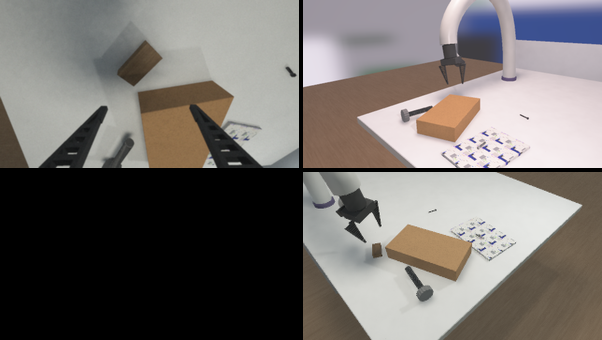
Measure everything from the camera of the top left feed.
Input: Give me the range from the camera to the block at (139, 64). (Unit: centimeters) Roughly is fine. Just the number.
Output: 14
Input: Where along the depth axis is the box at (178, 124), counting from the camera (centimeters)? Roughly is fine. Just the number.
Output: 17
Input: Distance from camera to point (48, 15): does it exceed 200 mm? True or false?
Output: False
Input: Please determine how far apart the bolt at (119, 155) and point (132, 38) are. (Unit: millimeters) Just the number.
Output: 230
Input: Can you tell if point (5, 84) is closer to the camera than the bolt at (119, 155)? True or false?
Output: True
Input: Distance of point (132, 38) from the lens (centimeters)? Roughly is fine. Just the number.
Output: 14
